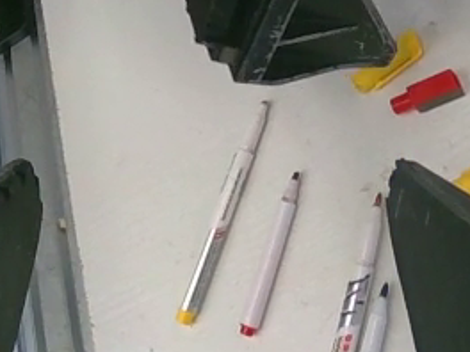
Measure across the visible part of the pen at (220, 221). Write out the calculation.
Real size ≈ 12.9 cm
Edges: (185, 323), (263, 102)
Size in the image = √((263 − 185)² + (323 − 102)²) = 234 px
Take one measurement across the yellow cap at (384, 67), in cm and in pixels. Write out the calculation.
Real size ≈ 4.0 cm
Edges: (359, 89), (419, 39)
Size in the image = √((419 − 359)² + (89 − 39)²) = 78 px
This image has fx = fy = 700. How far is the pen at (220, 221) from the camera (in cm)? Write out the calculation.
Distance from the camera = focal length × real size / size in the image = 700 × 12.9 / 234 = 38.6 cm
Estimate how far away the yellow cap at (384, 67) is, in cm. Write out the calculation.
Distance from the camera = focal length × real size / size in the image = 700 × 4.0 / 78 = 35.9 cm
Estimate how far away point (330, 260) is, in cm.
34.8
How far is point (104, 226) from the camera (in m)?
0.433
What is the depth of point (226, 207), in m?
0.383
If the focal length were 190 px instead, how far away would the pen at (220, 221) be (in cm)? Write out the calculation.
Distance from the camera = focal length × real size / size in the image = 190 × 12.9 / 234 = 10.5 cm
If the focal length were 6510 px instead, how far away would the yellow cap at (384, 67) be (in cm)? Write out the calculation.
Distance from the camera = focal length × real size / size in the image = 6510 × 4.0 / 78 = 333.8 cm
